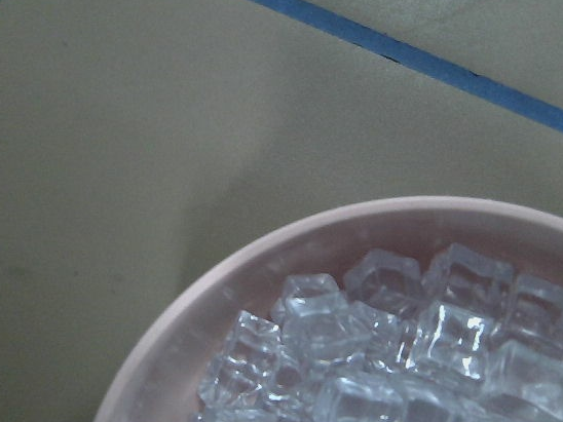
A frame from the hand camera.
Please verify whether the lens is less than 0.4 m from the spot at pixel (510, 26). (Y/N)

Y

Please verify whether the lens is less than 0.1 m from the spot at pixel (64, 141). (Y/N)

N

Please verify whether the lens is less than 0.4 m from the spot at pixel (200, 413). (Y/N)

Y

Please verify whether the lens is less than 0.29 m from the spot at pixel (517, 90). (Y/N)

Y

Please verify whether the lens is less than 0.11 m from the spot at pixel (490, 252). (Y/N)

N

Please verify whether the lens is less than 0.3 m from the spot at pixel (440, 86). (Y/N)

Y

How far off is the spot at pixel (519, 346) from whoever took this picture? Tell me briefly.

I'd estimate 0.168 m.

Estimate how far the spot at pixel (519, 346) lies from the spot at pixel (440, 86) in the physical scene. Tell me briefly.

That's roughly 0.125 m.

